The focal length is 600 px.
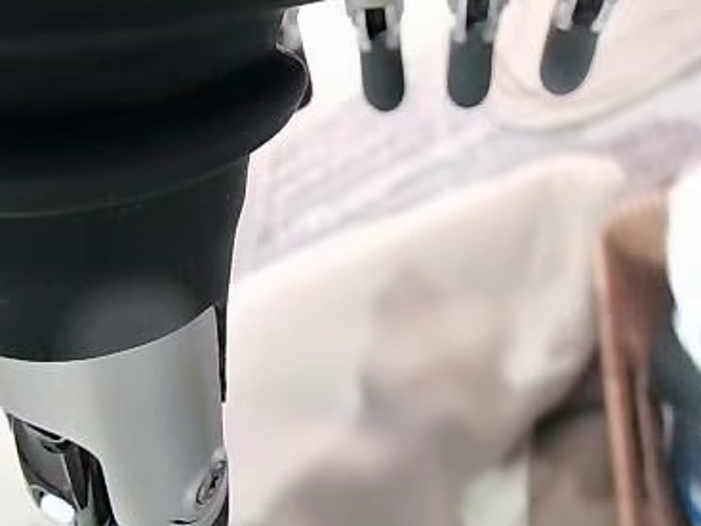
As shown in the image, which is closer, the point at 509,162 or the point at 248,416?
the point at 248,416

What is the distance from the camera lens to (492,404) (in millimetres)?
368

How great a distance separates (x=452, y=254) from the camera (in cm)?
41.0

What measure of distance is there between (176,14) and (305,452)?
30.5cm

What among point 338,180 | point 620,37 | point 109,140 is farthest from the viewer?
point 338,180

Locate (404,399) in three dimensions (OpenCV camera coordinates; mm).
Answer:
(33, 79, 351)

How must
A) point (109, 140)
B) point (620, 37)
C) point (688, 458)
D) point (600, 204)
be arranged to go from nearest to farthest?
point (109, 140), point (688, 458), point (600, 204), point (620, 37)

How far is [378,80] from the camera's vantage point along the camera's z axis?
16.6cm

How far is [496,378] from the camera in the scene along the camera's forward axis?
14.68 inches

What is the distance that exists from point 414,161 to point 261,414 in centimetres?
73.7

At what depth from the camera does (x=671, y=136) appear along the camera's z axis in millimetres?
694

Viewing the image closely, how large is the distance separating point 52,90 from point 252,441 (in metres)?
0.305

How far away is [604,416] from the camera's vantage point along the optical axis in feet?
1.261

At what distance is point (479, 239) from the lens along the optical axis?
0.418 metres

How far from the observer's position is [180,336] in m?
0.075

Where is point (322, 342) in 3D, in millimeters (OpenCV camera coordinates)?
(-15, 48, 367)

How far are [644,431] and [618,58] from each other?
620 mm

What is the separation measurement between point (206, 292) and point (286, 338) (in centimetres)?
30.0

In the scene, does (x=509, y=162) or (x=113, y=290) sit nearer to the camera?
(x=113, y=290)

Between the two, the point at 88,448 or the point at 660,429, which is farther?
the point at 660,429

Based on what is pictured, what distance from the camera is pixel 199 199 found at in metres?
0.066

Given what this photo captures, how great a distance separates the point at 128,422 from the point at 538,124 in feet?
2.828

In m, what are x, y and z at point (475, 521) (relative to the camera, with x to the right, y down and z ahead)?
(0.076, 0.154, 0.357)
